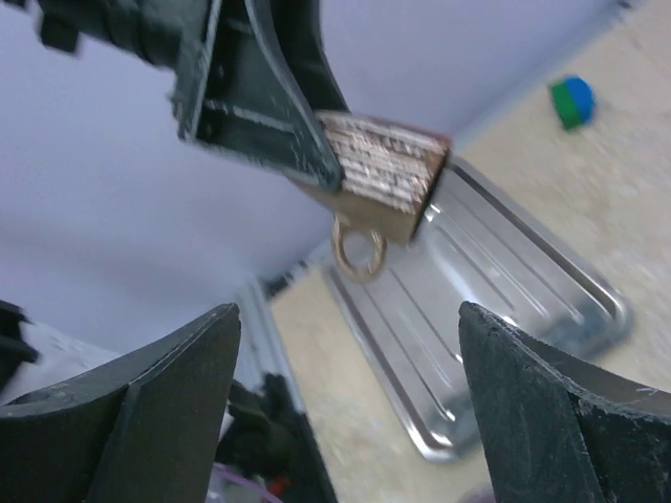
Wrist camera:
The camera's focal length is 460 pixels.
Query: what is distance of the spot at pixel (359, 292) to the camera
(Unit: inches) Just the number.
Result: 24.6
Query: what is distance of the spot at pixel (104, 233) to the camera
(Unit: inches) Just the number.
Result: 24.1
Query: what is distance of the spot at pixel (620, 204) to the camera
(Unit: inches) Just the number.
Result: 19.0
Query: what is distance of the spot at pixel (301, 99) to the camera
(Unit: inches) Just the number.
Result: 9.0
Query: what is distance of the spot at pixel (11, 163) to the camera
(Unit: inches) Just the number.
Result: 20.4
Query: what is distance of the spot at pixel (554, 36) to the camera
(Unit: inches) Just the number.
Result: 26.0
